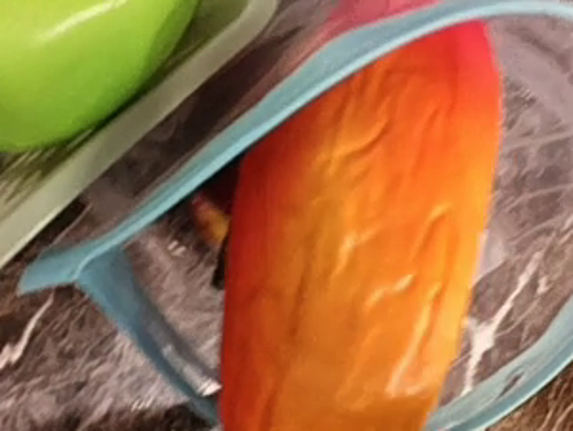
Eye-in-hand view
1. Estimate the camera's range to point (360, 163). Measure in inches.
About 4.0 inches.
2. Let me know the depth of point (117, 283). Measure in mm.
About 113 millimeters.
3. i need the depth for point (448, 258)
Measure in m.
About 0.101 meters.
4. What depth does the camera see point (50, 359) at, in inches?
About 7.2 inches.
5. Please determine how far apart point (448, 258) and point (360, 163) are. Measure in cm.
About 2.0 centimeters.
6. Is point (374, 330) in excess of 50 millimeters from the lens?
Yes.
